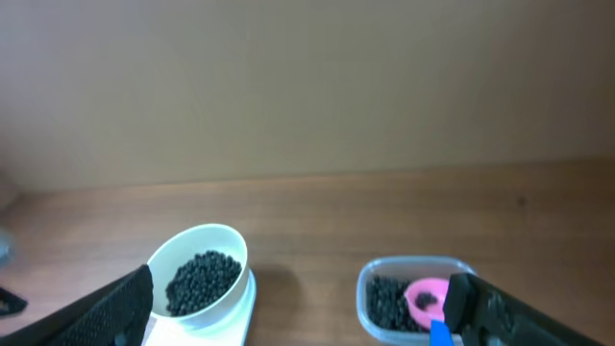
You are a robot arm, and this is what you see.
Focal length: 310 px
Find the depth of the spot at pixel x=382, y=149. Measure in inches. Approximately 27.2in.
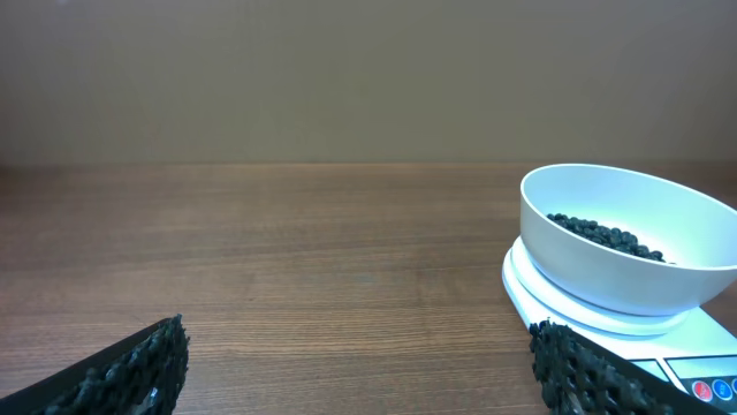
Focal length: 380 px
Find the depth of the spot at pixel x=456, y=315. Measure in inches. Approximately 13.0in.
